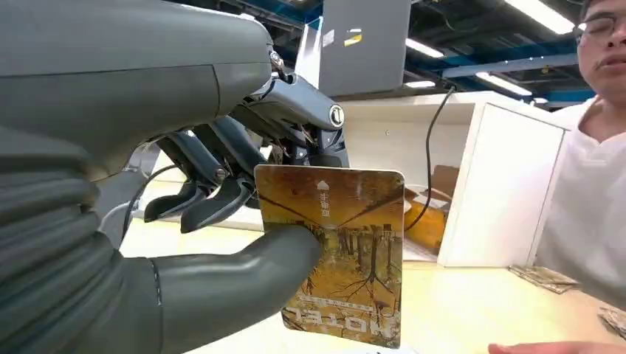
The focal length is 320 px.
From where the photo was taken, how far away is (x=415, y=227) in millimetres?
551
